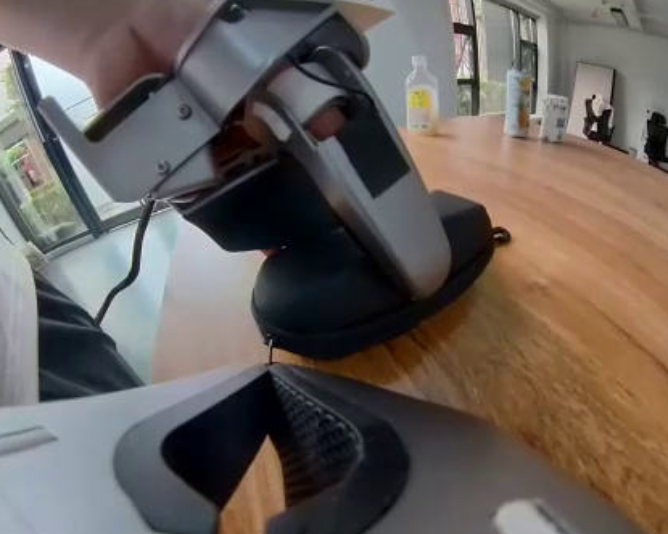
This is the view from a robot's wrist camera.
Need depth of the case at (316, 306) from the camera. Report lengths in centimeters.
12.3 centimetres
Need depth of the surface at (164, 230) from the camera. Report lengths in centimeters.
207.3 centimetres
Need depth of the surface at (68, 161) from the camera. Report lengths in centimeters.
147.3 centimetres
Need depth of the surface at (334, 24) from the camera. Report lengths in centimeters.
8.1 centimetres
